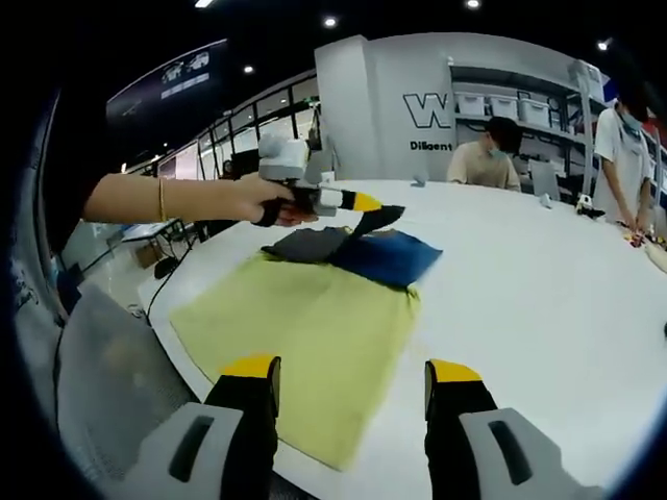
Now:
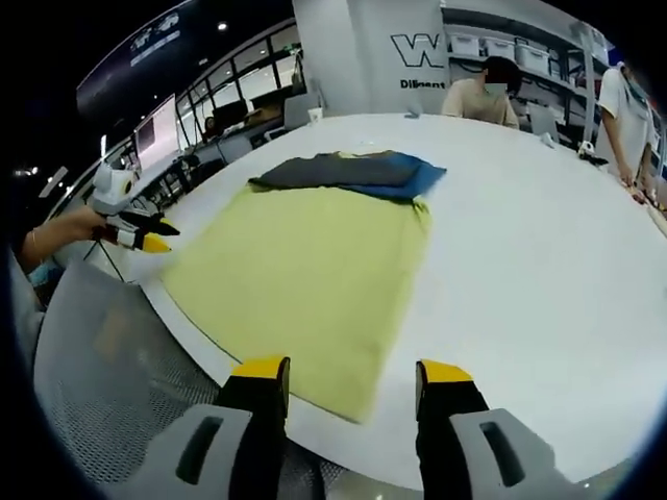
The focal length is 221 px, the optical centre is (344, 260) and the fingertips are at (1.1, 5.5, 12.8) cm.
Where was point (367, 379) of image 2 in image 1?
[350, 438]
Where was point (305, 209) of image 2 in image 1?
[310, 287]
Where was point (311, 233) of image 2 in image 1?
[313, 312]
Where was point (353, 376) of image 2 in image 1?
[338, 435]
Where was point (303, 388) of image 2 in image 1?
[293, 436]
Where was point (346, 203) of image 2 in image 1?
[346, 285]
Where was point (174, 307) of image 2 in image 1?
[181, 349]
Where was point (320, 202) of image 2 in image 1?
[323, 280]
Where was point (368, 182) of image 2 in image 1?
[369, 265]
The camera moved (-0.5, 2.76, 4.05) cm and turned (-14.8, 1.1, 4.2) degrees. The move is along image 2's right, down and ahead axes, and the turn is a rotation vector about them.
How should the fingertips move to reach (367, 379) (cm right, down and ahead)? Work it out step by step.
In image 1: (350, 438)
Lens distortion: too large to triangulate
Depth ≈ 13.5 cm
Right of the camera ≈ 1.5 cm
Down from the camera ≈ 8.1 cm
From the fingertips = (right, down, depth) − fingertips = (1.5, 8.1, 13.5) − (1.1, 5.5, 12.8) = (0.4, 2.6, 0.7) cm
Would the fingertips close on that exact spot? no
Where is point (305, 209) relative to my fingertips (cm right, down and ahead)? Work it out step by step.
In image 1: (310, 287)
Lens distortion: too large to triangulate
Depth ≈ 30.4 cm
Right of the camera ≈ -5.5 cm
Down from the camera ≈ -7.2 cm
From the fingertips = (right, down, depth) − fingertips = (-5.5, -7.2, 30.4) − (1.1, 5.5, 12.8) = (-6.6, -12.7, 17.6) cm
Would the fingertips close on that exact spot? no
